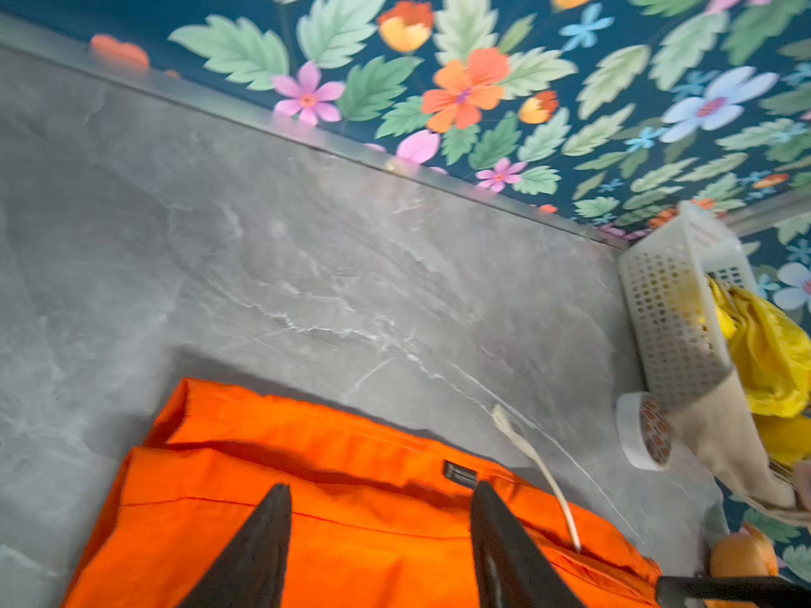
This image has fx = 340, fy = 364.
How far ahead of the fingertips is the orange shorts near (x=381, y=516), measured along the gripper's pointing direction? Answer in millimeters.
85 millimeters
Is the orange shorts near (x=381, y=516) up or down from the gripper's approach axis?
down
